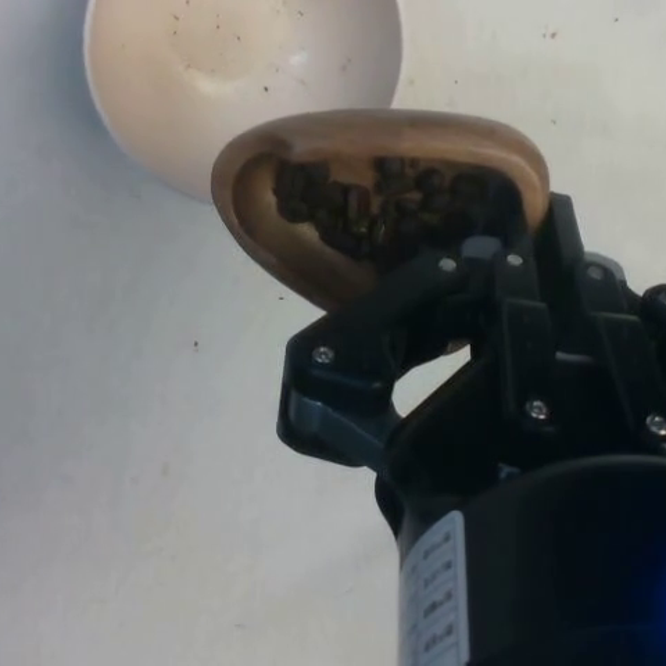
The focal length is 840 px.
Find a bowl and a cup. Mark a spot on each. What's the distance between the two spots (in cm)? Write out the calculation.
Bowl: pixel (242, 77), depth ≈ 37.0 cm
Cup: pixel (380, 194), depth ≈ 20.7 cm
Gap in the image plane ≈ 10.6 cm
Depth gap = 37.0 − 20.7 = 16.3 cm
Straight-line distance = √(gap in the image plane² + depth gap²) = √(10.6² + 16.3²) = 19.4 cm
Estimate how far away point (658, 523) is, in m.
0.112
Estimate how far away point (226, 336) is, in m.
0.448
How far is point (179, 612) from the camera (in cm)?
55.7
